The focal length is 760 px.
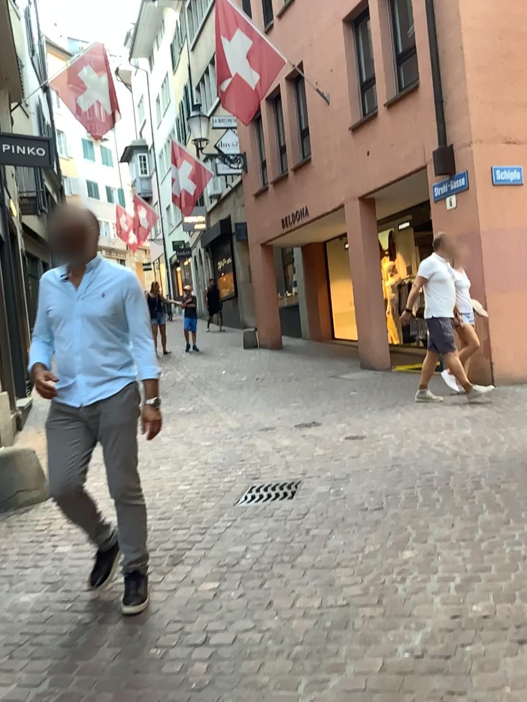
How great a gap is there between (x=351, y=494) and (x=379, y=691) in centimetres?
226

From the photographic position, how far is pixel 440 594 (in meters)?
3.05

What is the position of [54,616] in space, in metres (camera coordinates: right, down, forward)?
(-0.91, 1.16, 3.37)

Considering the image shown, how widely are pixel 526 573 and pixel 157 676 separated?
5.03 feet

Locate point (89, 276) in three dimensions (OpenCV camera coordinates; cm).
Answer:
(-79, -34, 351)

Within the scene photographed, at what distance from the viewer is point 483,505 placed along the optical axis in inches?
162

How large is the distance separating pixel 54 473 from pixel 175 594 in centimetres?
79

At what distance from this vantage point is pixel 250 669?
8.78 ft

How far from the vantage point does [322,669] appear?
8.55 feet

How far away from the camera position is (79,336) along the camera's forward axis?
3.45 meters

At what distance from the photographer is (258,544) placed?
3965 mm

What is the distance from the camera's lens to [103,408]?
346cm

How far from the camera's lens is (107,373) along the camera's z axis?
345 cm

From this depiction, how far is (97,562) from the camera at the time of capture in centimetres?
371

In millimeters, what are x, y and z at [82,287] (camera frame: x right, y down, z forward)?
(-820, -290, 3492)
